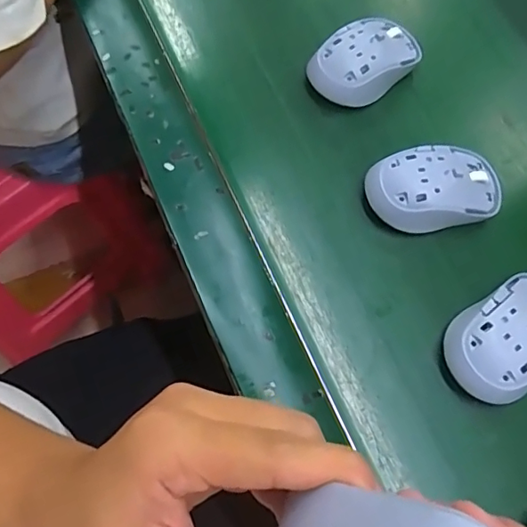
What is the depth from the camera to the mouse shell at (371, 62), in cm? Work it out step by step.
Edge pixels: (321, 95), (401, 26)
Real span across the line of sight ≈ 8.8 cm
Span in pixels = sqrt((401 - 321)^2 + (95 - 26)^2) = 106 px
Focal length ≈ 530 px
Distance = focal length * real span / span in pixels = 530 * 8.8 / 106 = 44.0 cm
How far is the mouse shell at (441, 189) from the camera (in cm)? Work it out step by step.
Edge pixels: (366, 200), (495, 172)
Real span across the line of sight ≈ 9.9 cm
Span in pixels = sqrt((495 - 366)^2 + (200 - 172)^2) = 132 px
Distance = focal length * real span / span in pixels = 530 * 9.9 / 132 = 39.8 cm
